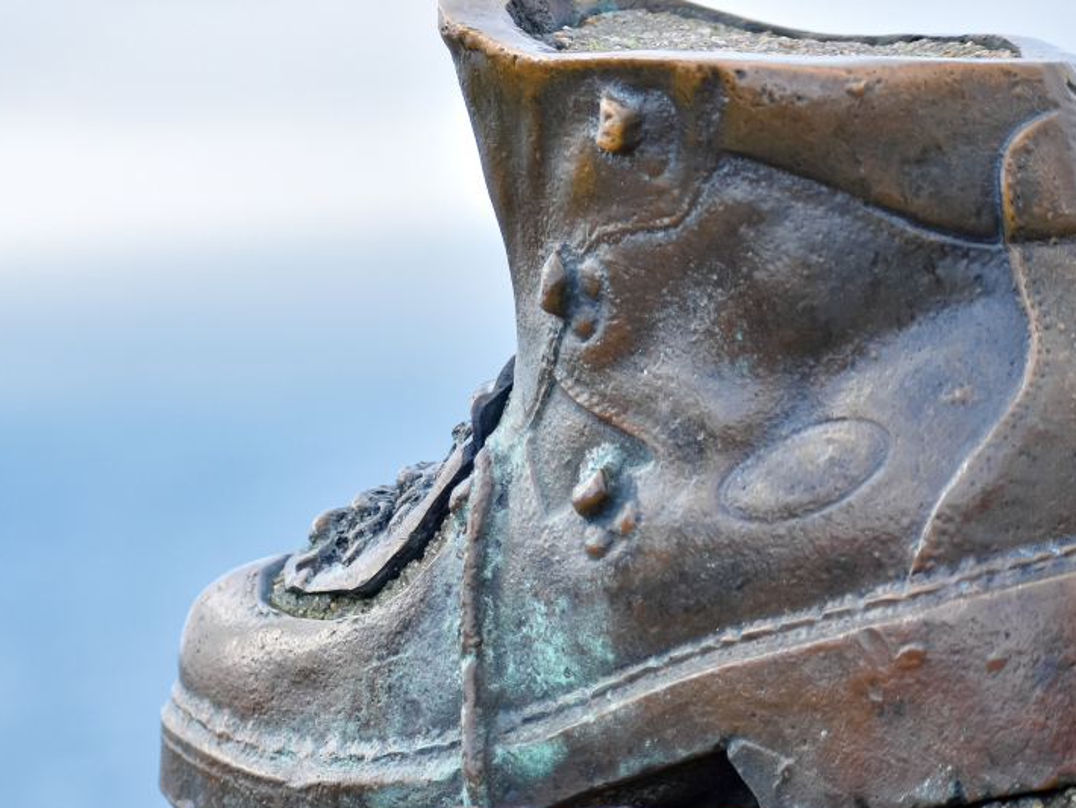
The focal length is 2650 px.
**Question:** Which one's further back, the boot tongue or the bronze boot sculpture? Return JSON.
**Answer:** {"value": "boot tongue"}

